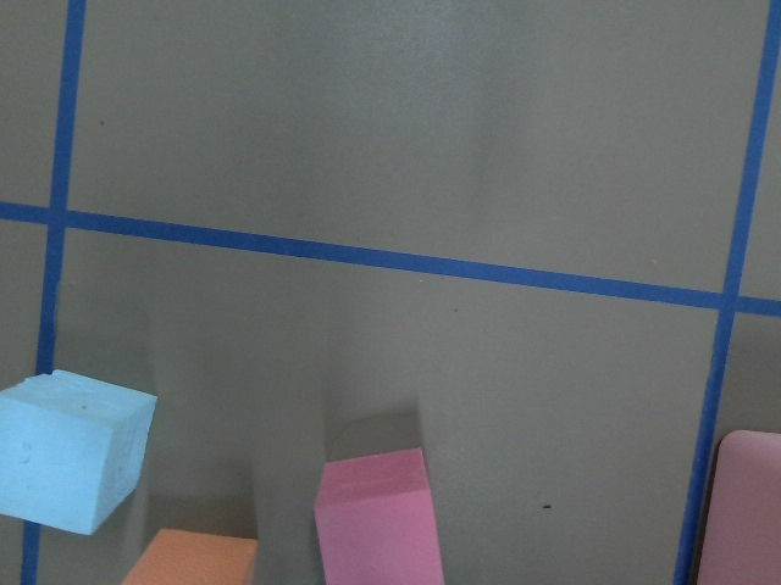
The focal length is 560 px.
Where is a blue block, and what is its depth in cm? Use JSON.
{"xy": [75, 432], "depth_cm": 27.7}
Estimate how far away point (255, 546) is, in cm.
34.0
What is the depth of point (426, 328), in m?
0.339
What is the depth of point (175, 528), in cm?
34.5
